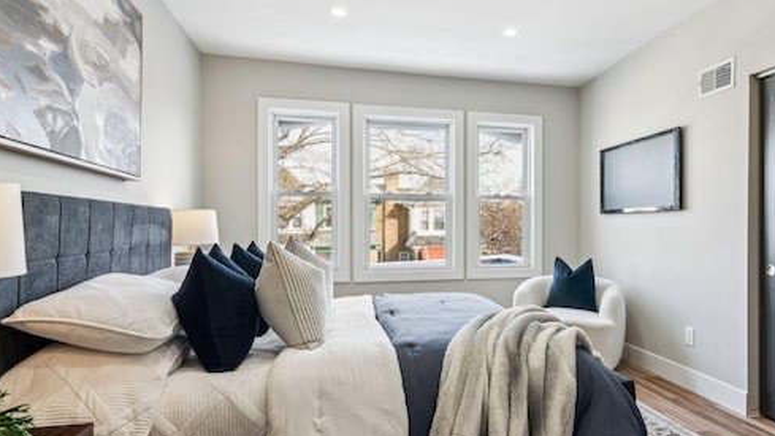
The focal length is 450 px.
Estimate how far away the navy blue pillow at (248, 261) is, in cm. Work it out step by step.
Edges: (230, 255), (261, 267)
True size ≈ 16.5 cm
Size in pixels = √((261 - 230)² + (267 - 255)²) = 33 px
Distance from the camera = focal length · true size / size in pixels = 450 · 16.5 / 33 = 225.0 cm
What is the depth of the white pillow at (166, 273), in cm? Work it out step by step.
Edges: (148, 275), (187, 272)
True size ≈ 19.1 cm
Size in pixels = √((187 - 148)² + (275 - 272)²) = 39 px
Distance from the camera = focal length · true size / size in pixels = 450 · 19.1 / 39 = 220.4 cm
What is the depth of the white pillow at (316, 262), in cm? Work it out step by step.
Edges: (288, 237), (334, 292)
True size ≈ 40.9 cm
Size in pixels = √((334 - 288)² + (292 - 237)²) = 72 px
Distance from the camera = focal length · true size / size in pixels = 450 · 40.9 / 72 = 255.6 cm
